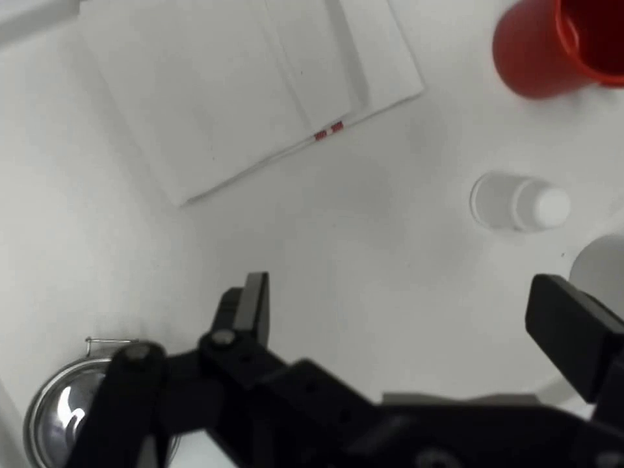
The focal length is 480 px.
[request] the depth at the small white cup located at 518,203 in centimetres?
[reply] 33.5
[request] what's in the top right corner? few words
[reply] a red cup
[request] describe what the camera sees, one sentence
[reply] A black gripper over a white surface with a folded white sheet or cloth, a red cup, small whitish containers and a shiny metal item.
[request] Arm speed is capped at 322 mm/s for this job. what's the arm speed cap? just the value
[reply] 322 mm/s
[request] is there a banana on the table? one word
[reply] No
[request] Along the viewing direction, how far away is the point at 265,246 in centimetres?
[reply] 36.0
